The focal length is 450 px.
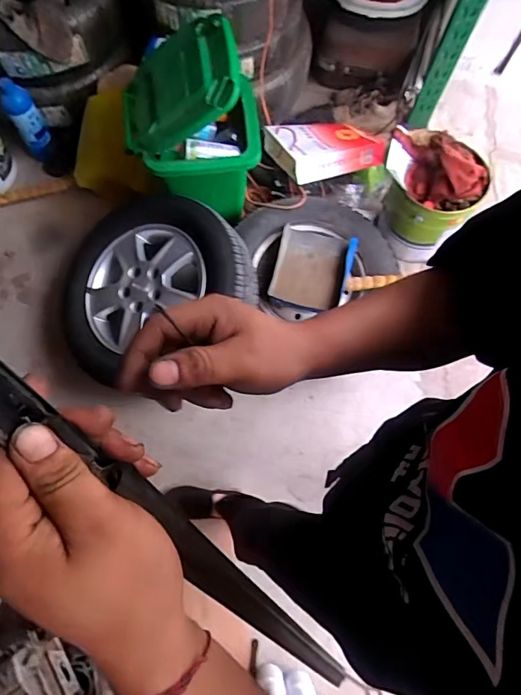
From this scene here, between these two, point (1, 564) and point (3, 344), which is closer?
point (1, 564)

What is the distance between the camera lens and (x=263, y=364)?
300mm

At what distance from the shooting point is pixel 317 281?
1.44 meters

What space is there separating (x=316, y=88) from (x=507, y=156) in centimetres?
88.2

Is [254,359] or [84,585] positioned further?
[254,359]

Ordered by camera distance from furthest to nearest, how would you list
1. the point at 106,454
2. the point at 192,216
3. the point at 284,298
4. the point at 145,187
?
the point at 145,187
the point at 284,298
the point at 192,216
the point at 106,454

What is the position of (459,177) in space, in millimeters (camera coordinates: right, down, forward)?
(621, -530, 1416)

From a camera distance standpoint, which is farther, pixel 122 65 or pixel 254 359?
pixel 122 65

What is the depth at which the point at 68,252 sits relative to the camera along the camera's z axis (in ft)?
5.56

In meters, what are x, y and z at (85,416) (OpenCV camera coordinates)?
(-0.094, 0.037, 0.242)

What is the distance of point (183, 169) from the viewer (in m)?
1.34

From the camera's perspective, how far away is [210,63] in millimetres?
1264

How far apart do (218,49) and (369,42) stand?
913 mm

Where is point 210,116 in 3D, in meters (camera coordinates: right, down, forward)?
(-0.130, -0.603, 1.182)

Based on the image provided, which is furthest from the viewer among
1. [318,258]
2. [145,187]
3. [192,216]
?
[145,187]

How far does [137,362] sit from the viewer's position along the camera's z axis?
0.28m

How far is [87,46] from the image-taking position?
1572mm

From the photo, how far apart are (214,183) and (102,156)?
1.866ft

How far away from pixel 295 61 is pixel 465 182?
0.93 meters

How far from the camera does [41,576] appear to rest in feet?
0.61

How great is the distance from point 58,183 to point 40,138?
18.7cm

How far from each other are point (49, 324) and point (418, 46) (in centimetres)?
175.6

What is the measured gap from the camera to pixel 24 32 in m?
1.45
